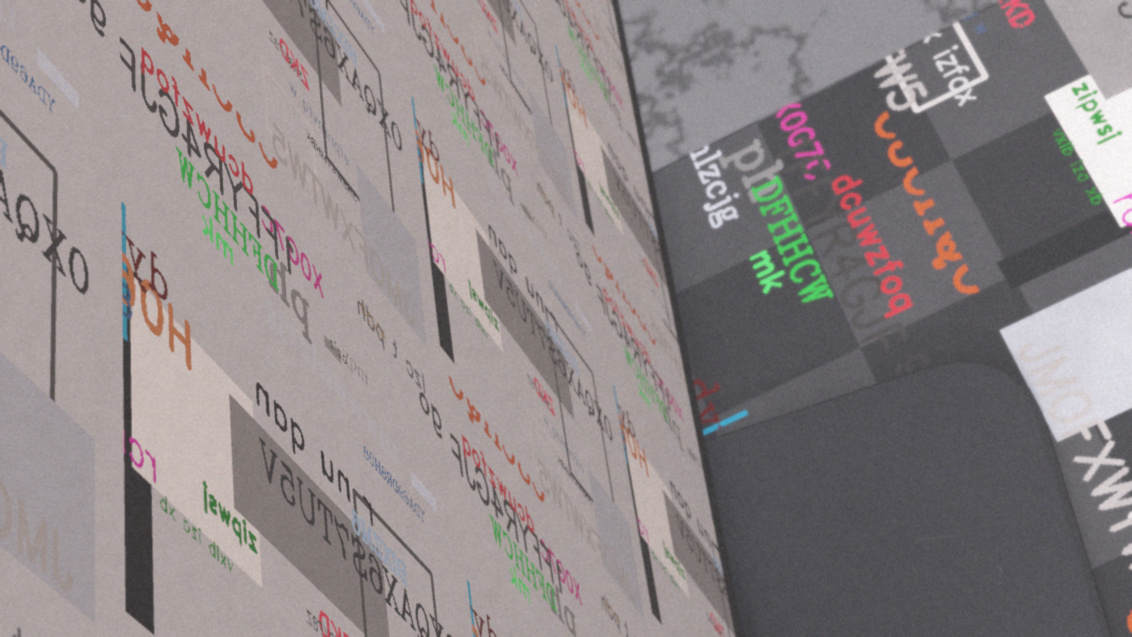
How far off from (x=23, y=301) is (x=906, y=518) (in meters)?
0.419

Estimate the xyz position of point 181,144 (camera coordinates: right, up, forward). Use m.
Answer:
(-0.053, 0.024, 0.315)

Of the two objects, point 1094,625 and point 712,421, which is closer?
point 1094,625

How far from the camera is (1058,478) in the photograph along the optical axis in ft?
2.066

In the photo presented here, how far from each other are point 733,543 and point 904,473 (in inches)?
2.06

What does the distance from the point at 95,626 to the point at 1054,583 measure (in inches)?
16.17

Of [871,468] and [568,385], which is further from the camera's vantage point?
[871,468]

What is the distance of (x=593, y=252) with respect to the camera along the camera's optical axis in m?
0.545

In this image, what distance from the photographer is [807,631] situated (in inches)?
24.90

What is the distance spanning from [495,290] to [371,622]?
133 mm

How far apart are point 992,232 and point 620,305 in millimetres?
182

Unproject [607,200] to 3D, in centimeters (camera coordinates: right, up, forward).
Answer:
(1.0, 3.0, 58.1)

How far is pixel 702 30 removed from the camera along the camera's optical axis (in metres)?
2.061

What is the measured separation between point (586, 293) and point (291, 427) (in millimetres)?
209

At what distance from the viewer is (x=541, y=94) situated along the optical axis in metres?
0.547

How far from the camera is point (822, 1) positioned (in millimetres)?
2025

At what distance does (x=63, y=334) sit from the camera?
0.261m

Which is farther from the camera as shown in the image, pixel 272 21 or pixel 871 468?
pixel 871 468

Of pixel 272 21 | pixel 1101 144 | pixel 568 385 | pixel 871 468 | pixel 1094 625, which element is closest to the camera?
pixel 272 21

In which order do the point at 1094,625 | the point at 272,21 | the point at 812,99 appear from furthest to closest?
the point at 812,99, the point at 1094,625, the point at 272,21

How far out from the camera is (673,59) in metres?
2.055

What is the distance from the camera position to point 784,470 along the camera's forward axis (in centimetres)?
66.3

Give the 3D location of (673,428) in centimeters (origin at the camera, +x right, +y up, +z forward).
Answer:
(2.6, -2.7, 56.5)
